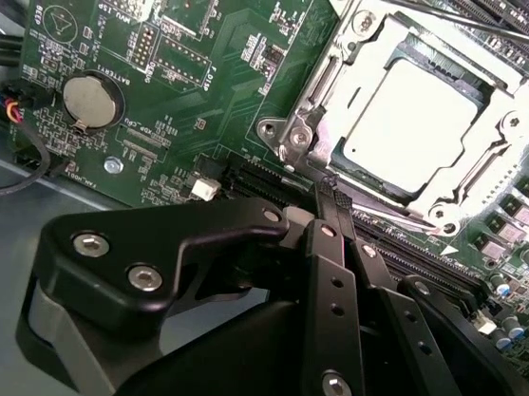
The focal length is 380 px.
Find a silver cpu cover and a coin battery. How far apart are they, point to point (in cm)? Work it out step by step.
Silver cpu cover: at (322, 89), depth ~ 14.0 cm
Coin battery: at (90, 100), depth ~ 14.4 cm
Offset across the image ~ 8.9 cm
Depth offset = 14.4 - 14.0 = 0.4 cm
Distance = sqrt(offset across the image**2 + depth offset**2) = sqrt(8.9**2 + 0.4**2) = 8.9 cm
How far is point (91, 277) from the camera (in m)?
0.066
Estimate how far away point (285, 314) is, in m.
0.088
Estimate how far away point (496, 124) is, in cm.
14.8
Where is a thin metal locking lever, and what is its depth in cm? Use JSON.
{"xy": [394, 216], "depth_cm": 17.0}
